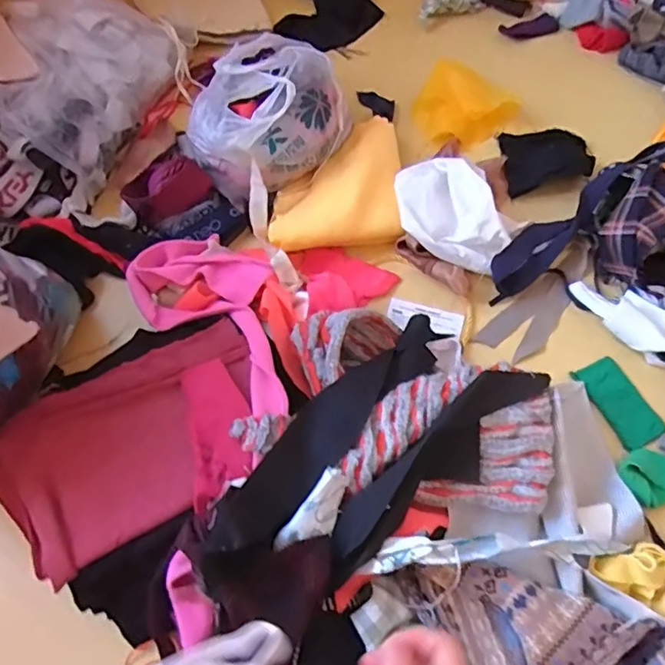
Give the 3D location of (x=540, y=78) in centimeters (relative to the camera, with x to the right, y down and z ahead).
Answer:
(33.5, -40.9, 87.3)

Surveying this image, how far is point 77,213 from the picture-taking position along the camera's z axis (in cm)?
71.5

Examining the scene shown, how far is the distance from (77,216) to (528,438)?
0.612m

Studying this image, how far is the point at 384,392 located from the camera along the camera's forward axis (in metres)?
0.523

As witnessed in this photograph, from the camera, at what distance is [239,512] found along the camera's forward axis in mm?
435

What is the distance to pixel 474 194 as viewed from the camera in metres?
0.661

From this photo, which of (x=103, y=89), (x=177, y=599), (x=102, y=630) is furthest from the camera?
(x=103, y=89)

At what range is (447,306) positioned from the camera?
0.690 meters

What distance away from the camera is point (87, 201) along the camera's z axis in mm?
759

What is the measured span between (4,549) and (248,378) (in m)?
0.327

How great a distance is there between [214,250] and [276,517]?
0.344 meters

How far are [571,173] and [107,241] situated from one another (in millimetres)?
621

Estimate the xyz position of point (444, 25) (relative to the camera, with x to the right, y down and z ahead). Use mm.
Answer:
(179, -492, 867)

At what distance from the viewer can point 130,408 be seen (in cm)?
54.5

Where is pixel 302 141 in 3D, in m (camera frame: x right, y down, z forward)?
(-0.038, -0.237, 0.671)

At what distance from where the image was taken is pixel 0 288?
0.526 metres

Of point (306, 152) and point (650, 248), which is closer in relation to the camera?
point (650, 248)

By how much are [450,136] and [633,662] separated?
0.639 meters

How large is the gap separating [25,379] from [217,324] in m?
0.201

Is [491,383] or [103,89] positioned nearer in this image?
[491,383]

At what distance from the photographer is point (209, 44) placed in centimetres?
85.5

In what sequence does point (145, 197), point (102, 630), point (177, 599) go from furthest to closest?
point (145, 197), point (102, 630), point (177, 599)

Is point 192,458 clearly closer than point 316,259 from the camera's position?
Yes
